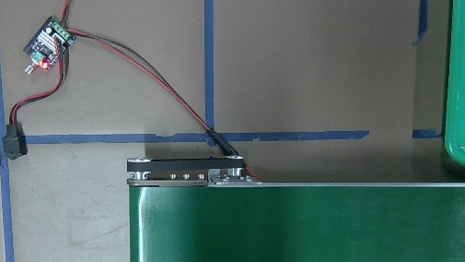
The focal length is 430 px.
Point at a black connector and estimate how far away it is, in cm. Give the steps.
Location: (15, 140)
Edge pixels: (15, 125), (15, 159)
Apparent span = 159 - 125 = 34 px
Physical span: about 3.8 cm
Depth = focal length * physical span / apparent span = 430 * 3.8 / 34 = 48.1 cm
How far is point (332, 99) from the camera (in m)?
0.491
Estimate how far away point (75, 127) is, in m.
0.487
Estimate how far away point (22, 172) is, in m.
0.492
